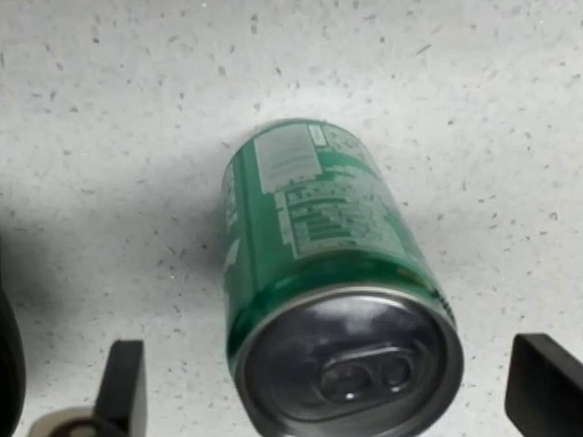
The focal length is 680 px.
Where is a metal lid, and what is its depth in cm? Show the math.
Location: (349, 366)
Opposite edges: (236, 380), (461, 363)
Apparent size = sqrt((461 - 236)^2 + (380 - 363)^2) = 226 px
True size ≈ 5.3 cm
Depth = focal length * true size / apparent size = 680 * 5.3 / 226 = 15.9 cm
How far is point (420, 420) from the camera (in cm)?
16.7
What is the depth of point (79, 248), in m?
0.265
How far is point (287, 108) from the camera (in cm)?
23.2
